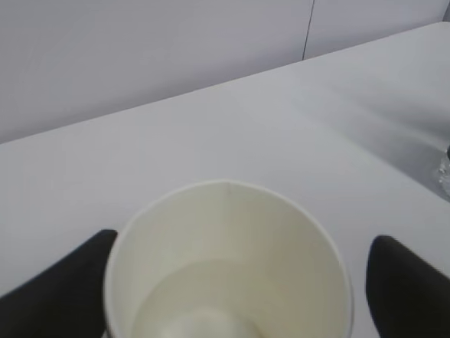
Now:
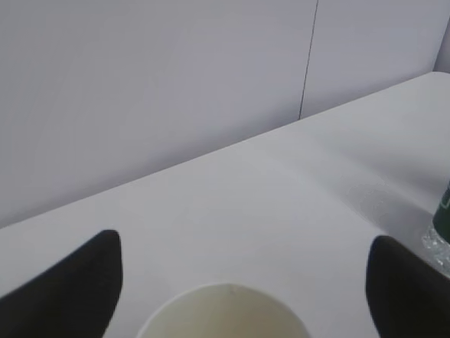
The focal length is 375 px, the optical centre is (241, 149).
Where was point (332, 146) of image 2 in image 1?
[337, 86]
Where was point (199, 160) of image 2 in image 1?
[194, 93]
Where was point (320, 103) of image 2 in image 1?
[324, 45]
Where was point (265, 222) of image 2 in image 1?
[264, 154]
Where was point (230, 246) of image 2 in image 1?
[226, 175]
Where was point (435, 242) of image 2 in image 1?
[447, 176]
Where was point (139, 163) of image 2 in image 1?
[128, 92]
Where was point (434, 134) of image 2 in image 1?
[444, 79]
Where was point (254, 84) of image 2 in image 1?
[255, 15]
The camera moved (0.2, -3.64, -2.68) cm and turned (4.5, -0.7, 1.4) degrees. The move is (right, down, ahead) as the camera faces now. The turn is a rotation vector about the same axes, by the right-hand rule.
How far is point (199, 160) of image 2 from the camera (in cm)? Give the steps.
Match in image 1: (194, 93)
Lens distortion: small
Corrected for the turn = (194, 93) rotated by (-4.5, 0.7, -1.4) degrees = (198, 124)
Parallax in y = 124 - 160 = -36 px
Pixels from centre = 124 - 149 = -25 px
Depth = (focal length * move down - pixels from centre * move ahead) / parallax = (375 * (-3.64) - (-25) * (-2.68)) / (-36) = (-1365 - 67) / (-36) = -1432 / (-36) = 39.8 cm
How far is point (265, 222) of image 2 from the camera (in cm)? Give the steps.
Match in image 1: (264, 154)
Lens distortion: small
Corrected for the turn = (264, 154) rotated by (-4.5, 0.7, -1.4) degrees = (269, 183)
Parallax in y = 183 - 222 = -39 px
Pixels from centre = 183 - 149 = 34 px
Depth = (focal length * move down - pixels from centre * move ahead) / parallax = (375 * (-3.64) - 34 * (-2.68)) / (-39) = (-1365 - (-91.12)) / (-39) = -1273.88 / (-39) = 32.7 cm
